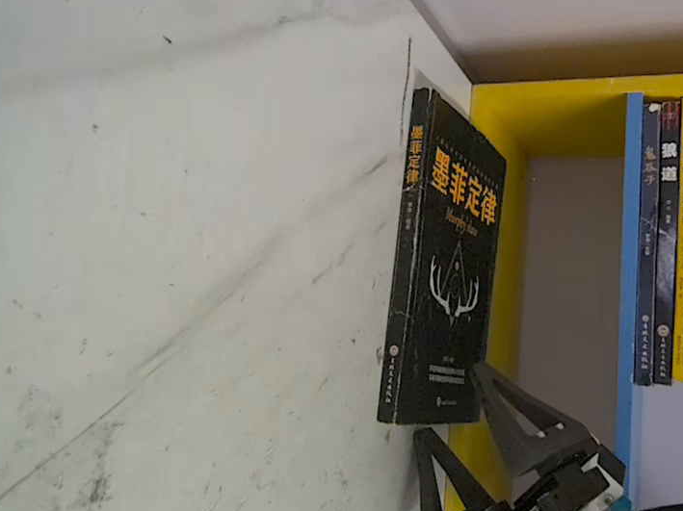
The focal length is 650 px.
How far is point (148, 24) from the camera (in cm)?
22.5
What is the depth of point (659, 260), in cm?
50.2
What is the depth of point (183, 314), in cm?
24.4
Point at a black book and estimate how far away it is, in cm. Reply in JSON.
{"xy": [668, 111], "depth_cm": 51.4}
